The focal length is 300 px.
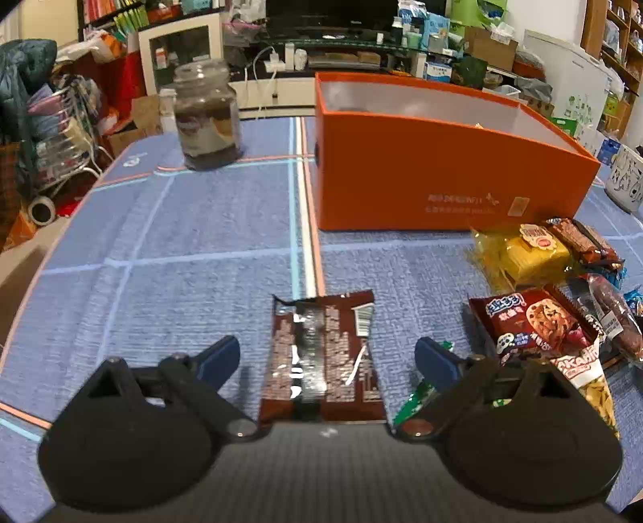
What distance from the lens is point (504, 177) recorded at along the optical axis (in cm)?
21.2

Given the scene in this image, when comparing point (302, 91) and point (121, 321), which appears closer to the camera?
point (121, 321)

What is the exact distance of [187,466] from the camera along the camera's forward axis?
0.140 feet

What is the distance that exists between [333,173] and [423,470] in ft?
0.638

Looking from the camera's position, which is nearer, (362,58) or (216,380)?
(216,380)

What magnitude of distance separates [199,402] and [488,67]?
1.854 metres

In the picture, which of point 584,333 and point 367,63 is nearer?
point 584,333

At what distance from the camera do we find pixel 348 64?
122.0cm

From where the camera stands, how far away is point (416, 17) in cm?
109.8

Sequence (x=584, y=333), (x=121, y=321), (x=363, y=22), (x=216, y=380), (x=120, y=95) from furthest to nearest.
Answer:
(x=363, y=22), (x=120, y=95), (x=121, y=321), (x=584, y=333), (x=216, y=380)

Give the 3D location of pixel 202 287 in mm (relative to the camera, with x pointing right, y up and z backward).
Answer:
(-95, -14, -207)

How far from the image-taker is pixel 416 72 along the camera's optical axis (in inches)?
48.99

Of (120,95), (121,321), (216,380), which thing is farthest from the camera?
(120,95)

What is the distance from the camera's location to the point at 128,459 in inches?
1.56

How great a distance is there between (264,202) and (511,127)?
34.6 centimetres

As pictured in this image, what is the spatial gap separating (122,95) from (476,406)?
5.870 ft

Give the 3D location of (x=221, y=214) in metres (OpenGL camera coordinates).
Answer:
(-0.104, 0.050, -0.266)

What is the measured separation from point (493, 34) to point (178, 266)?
6.067 feet

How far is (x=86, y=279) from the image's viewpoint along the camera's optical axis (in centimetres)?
20.3

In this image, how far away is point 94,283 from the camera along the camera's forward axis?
0.660ft

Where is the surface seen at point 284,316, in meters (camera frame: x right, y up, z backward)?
(-0.030, -0.031, -0.184)

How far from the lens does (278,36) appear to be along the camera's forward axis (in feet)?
3.882

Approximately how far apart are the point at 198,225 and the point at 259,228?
2.35 inches
